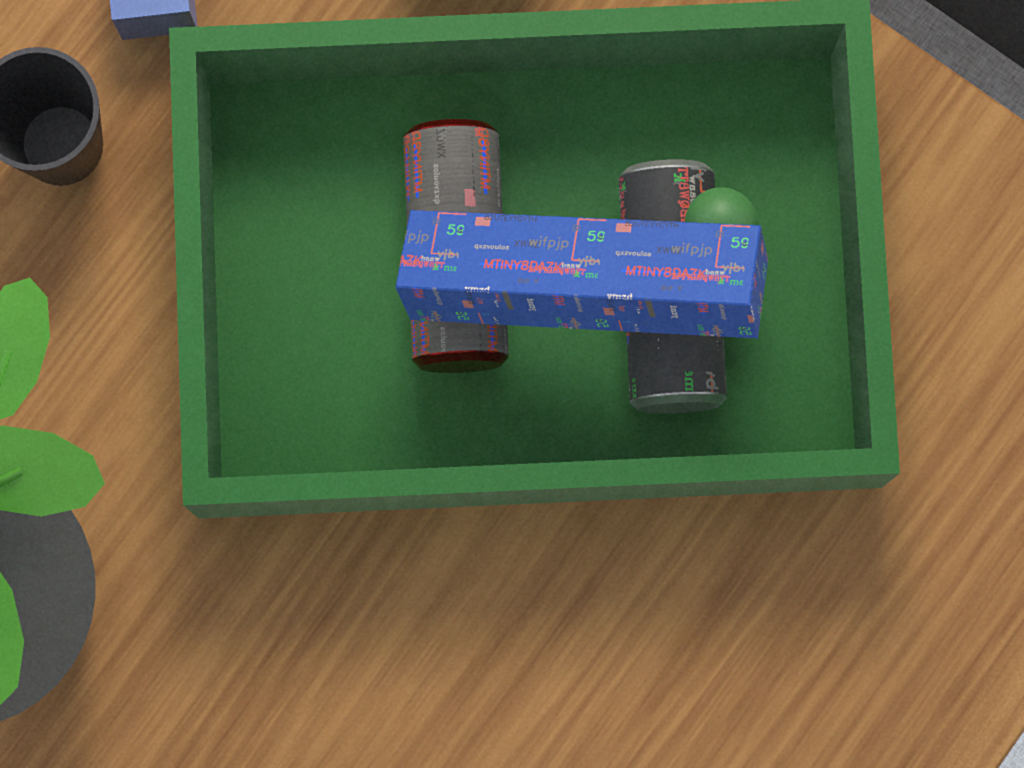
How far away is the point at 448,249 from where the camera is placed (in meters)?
1.497

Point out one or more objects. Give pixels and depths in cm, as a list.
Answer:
- box (584,273): 147.6 cm

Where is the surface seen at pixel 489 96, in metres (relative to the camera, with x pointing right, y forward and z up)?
(-0.013, 1.607, 0.163)

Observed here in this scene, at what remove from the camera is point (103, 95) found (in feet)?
5.283

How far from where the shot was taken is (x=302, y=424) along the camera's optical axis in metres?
1.581

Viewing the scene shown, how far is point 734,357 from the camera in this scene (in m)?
1.586

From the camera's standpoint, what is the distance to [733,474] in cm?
150.4

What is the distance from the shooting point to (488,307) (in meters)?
1.498

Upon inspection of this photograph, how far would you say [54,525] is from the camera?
144.9cm

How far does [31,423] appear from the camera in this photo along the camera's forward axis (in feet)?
5.196

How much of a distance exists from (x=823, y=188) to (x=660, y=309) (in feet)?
0.583

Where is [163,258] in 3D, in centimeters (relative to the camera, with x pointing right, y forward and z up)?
(-19.6, 159.7, 7.1)

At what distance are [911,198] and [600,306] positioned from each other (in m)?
0.227

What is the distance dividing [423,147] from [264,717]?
32.5 centimetres

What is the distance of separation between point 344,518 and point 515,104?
0.831ft
